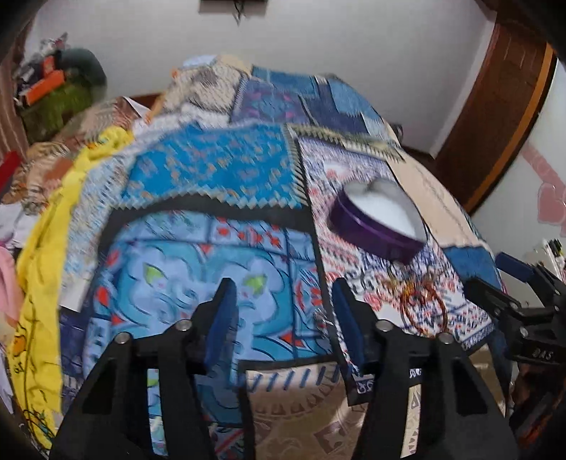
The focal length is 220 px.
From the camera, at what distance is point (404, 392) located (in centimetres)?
4.2

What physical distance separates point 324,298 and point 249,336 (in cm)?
6.7

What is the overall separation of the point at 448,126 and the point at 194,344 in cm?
246.6

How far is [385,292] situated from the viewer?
17.0 cm

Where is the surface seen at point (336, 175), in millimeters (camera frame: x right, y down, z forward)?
(68, -69, 268)

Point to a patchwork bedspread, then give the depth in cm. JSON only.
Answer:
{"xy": [218, 168], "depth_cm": 23.3}

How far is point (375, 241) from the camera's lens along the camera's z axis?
0.605 feet

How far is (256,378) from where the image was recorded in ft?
0.390

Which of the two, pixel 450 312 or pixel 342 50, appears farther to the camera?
pixel 342 50

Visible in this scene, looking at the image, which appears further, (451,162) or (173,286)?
(451,162)

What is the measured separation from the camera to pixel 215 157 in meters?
0.246

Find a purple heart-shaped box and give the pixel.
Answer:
(376, 218)

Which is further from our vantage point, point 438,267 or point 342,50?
point 342,50

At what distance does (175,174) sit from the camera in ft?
0.736

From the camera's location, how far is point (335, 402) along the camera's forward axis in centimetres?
10.5

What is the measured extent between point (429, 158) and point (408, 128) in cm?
50.2

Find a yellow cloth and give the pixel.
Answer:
[40,268]

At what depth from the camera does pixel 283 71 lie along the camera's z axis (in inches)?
46.75

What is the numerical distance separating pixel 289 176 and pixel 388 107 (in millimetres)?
1766

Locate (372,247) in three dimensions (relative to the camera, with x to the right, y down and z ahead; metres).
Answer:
(0.082, 0.016, 0.190)
